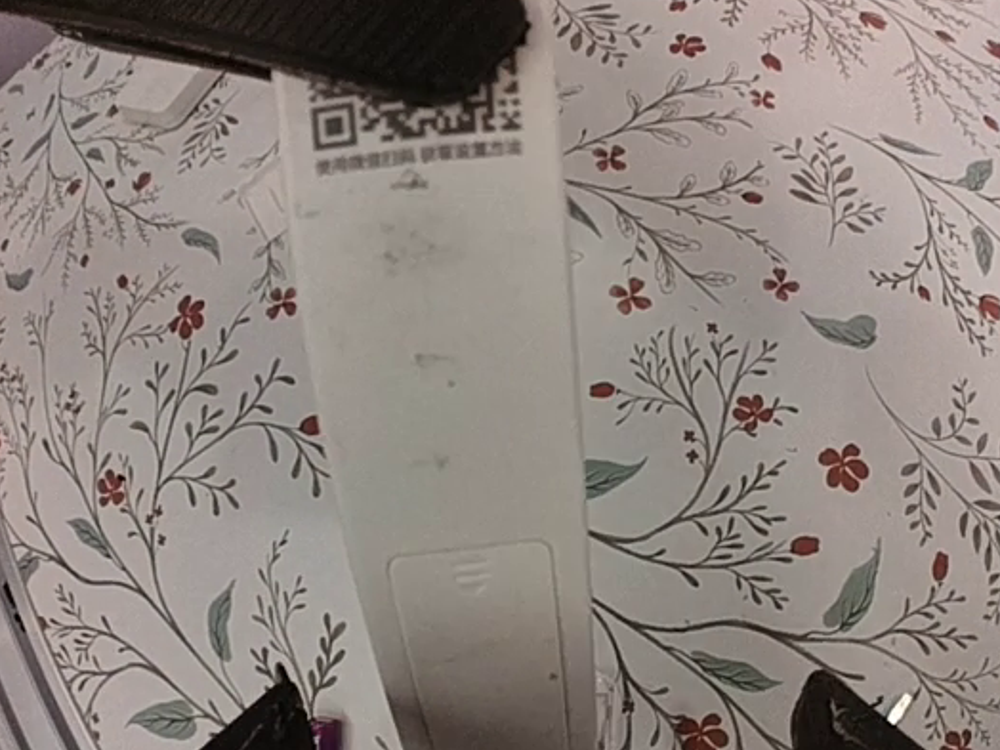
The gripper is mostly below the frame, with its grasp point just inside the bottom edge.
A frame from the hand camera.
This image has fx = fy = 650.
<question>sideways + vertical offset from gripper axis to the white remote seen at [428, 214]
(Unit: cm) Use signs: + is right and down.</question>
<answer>[-1.5, -7.3]</answer>
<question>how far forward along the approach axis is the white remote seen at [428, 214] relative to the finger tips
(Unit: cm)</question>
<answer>1.4</answer>
